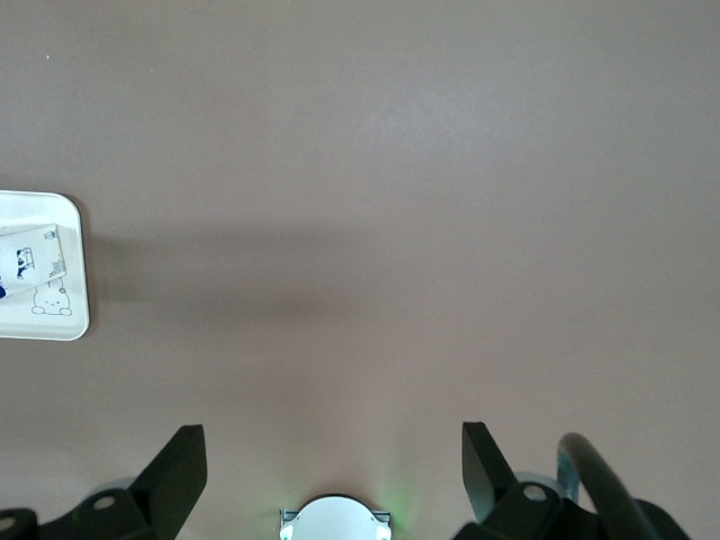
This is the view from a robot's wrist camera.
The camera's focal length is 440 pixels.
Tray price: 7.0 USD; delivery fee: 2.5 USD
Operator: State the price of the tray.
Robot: 7.0 USD
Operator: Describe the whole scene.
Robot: A mostly empty, smooth grey-brown surface is seen from a gripper-mounted camera. A white tray with a cartoon animal drawing is partly in view at the left edge, with a white printed package resting on it. Black gripper fingers show at the bottom left and bottom right, with a white rounded part between them.
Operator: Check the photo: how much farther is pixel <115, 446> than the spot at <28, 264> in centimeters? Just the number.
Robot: 14.7
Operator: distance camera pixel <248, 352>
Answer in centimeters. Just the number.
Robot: 66.2
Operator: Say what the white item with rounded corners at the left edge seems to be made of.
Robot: Probably plastic
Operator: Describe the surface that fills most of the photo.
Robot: It is a plain, smooth, grey-brown surface with soft reflections and shadows.
